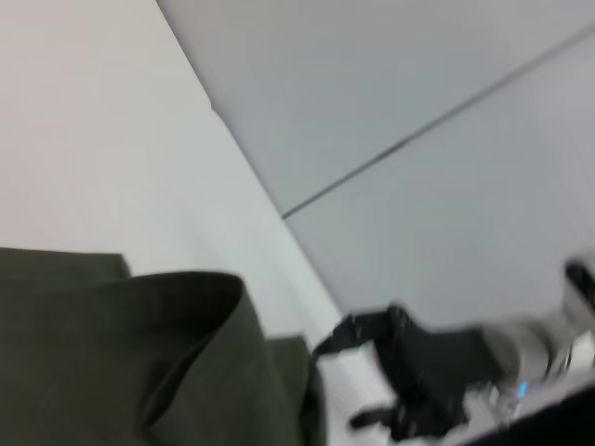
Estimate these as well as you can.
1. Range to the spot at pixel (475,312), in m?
0.734
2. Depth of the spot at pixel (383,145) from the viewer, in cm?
76.1
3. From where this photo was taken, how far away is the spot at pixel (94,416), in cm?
20.4
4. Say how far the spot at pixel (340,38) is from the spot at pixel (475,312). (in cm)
40.7
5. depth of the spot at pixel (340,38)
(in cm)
77.5
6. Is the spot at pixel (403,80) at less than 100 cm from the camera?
yes
